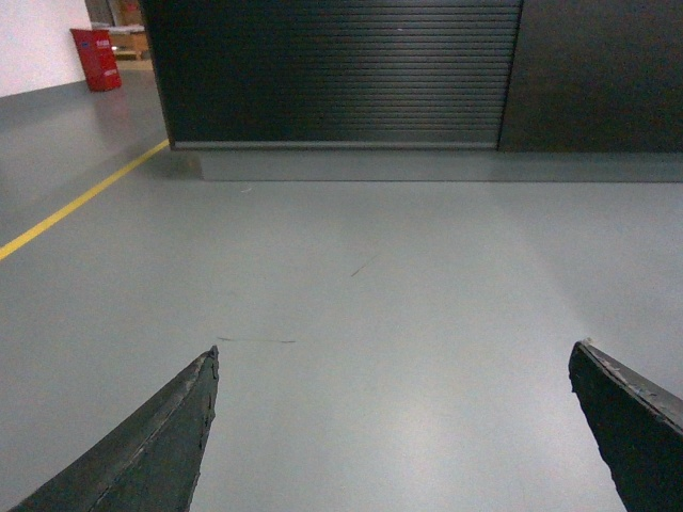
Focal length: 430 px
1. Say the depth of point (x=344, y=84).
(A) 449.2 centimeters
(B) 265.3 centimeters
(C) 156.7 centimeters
(C)
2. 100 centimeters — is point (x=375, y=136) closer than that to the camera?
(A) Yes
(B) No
(B)
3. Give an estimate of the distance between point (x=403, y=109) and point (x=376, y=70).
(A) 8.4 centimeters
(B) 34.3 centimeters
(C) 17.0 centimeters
(C)
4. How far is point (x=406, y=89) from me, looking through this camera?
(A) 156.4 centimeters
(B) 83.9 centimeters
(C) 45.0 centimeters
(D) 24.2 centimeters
(A)
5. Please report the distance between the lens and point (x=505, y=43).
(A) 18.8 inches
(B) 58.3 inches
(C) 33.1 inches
(B)
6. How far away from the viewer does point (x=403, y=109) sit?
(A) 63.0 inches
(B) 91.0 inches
(A)
